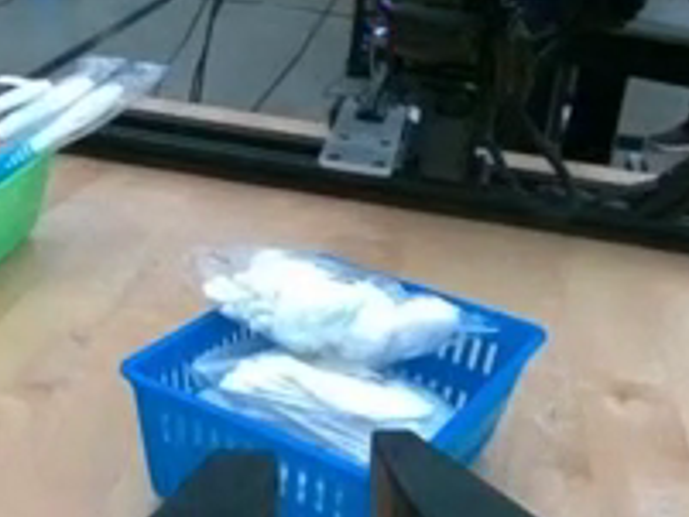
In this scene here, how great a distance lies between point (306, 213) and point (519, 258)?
0.137 meters

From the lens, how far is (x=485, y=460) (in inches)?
18.77

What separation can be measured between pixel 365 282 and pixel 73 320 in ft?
0.586

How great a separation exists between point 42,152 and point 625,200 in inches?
15.22

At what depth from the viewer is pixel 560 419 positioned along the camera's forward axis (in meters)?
0.519

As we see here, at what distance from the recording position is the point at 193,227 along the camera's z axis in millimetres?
672

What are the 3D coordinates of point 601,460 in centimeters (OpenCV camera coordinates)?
(10.8, 8.7, 49.2)

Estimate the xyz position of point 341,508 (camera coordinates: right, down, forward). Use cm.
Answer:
(-0.2, 8.2, 36.4)

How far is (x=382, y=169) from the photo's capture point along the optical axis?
763 millimetres

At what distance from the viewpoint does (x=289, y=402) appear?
1.294ft

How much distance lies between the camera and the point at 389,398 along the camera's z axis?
403mm

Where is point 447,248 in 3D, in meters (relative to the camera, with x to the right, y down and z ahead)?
(0.061, -0.006, 0.699)

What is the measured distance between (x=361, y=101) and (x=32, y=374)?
44.4 centimetres

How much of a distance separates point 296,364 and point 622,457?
0.172 meters

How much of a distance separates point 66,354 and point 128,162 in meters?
0.286

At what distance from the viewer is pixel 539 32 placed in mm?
725

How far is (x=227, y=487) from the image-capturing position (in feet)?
0.295

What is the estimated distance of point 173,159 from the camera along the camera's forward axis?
0.767 meters
